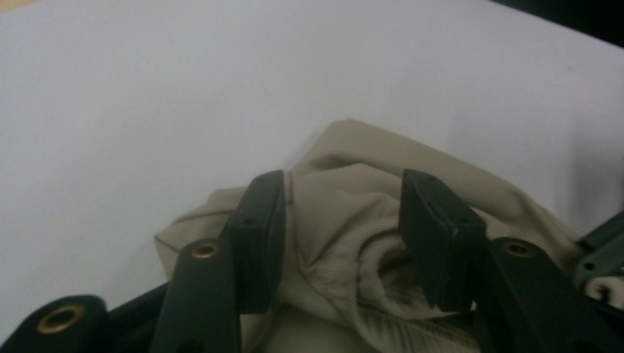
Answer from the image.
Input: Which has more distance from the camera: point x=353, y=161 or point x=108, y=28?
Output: point x=108, y=28
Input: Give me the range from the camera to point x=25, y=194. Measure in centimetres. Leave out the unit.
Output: 15.1
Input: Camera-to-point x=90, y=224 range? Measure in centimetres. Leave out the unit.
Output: 14.7
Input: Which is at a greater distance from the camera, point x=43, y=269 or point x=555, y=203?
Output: point x=555, y=203
